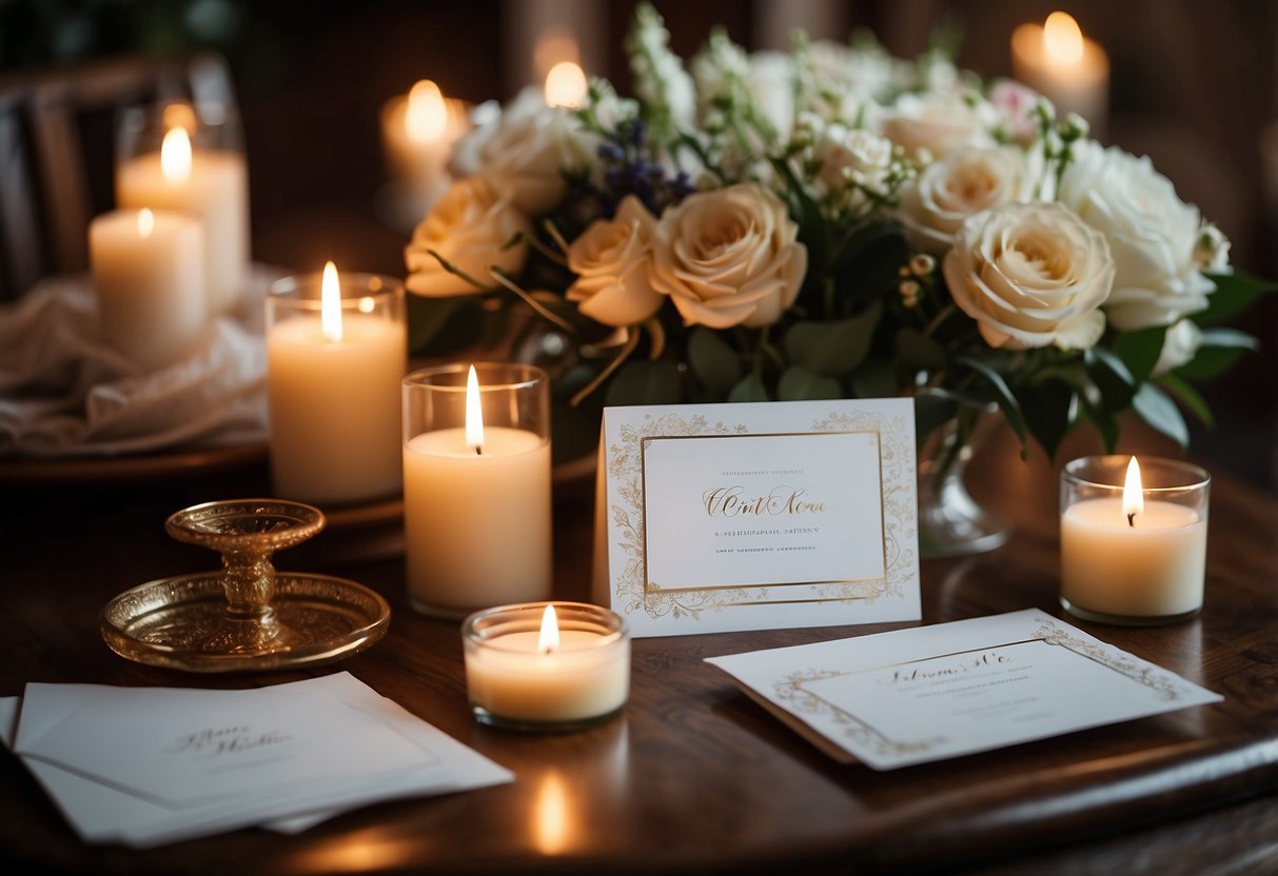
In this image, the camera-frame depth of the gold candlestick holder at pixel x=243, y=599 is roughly 0.933 meters.
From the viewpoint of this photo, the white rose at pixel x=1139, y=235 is 0.981 meters away.
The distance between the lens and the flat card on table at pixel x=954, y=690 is 0.877 meters.
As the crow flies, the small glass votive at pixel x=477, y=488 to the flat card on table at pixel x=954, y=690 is 0.218 meters.
